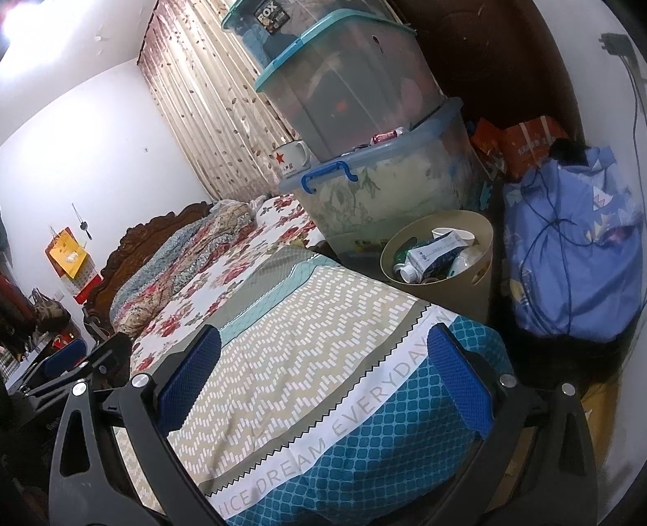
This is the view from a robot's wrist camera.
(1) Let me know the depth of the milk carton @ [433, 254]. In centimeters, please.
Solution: It's 39.0 centimeters away.
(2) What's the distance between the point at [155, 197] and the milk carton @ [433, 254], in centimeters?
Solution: Somewhere around 266.1 centimeters.
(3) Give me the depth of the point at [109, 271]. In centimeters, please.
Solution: Somewhere near 176.0 centimeters.
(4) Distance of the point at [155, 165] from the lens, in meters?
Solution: Approximately 2.094 meters.
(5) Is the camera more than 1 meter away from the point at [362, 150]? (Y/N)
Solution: N
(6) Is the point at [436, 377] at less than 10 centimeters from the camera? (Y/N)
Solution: N
